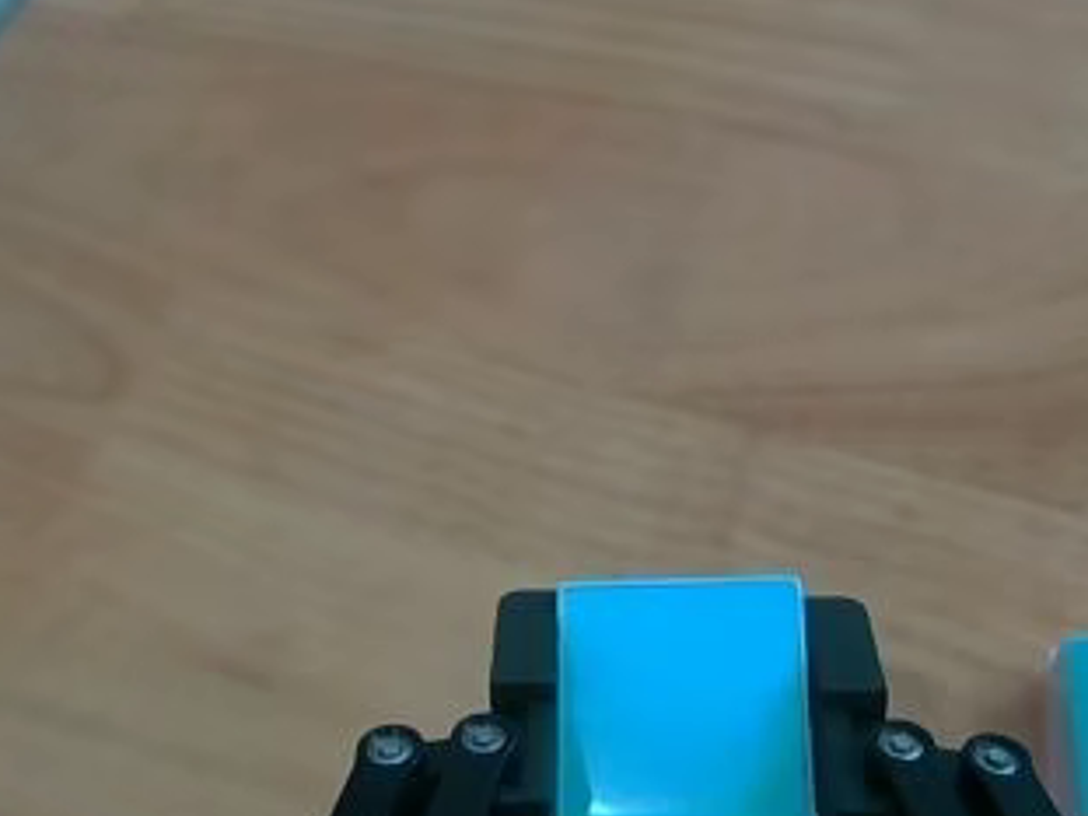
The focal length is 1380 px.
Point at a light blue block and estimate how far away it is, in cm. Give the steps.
Pixel: (676, 667)
Edge pixels: (561, 707), (806, 707)
Span in pixels = 806 - 561 = 245 px
Real span ≈ 2.8 cm
Depth = focal length × real span / span in pixels = 1380 × 2.8 / 245 = 15.8 cm
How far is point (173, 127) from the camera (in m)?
0.402
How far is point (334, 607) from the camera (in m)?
0.324
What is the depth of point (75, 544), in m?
0.349
